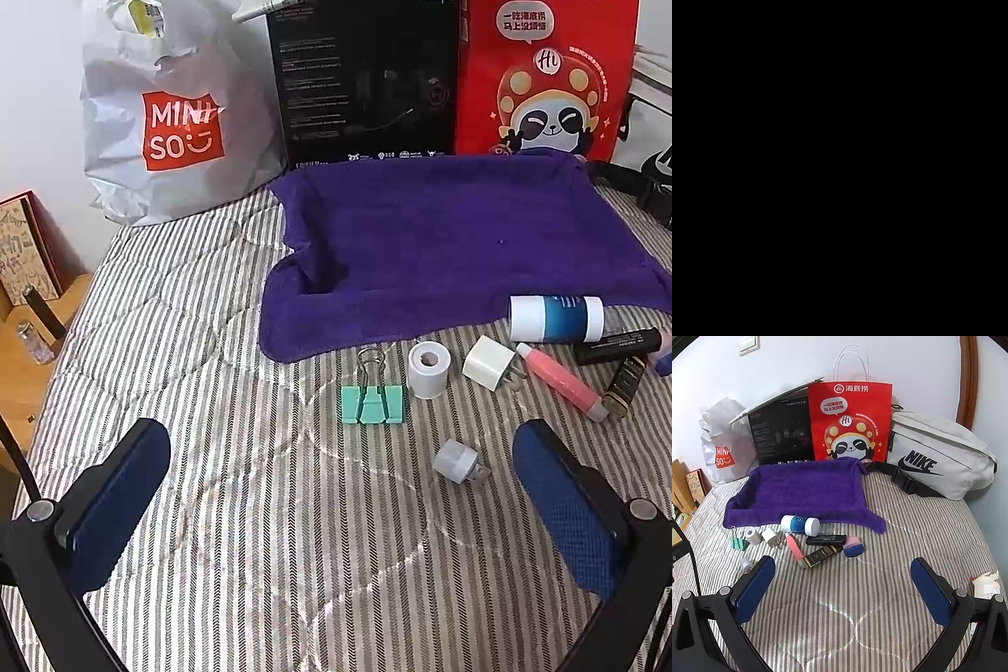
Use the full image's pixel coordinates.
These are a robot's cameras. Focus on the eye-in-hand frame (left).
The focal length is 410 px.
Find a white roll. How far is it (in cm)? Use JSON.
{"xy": [429, 367], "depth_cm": 26.4}
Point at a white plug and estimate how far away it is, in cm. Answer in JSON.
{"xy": [488, 364], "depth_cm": 26.6}
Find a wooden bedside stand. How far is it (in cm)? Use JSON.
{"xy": [15, 386], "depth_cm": 52.3}
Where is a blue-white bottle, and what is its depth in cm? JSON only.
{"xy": [555, 319], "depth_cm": 27.6}
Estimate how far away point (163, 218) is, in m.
0.45
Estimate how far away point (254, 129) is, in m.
0.42
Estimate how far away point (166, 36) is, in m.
0.27
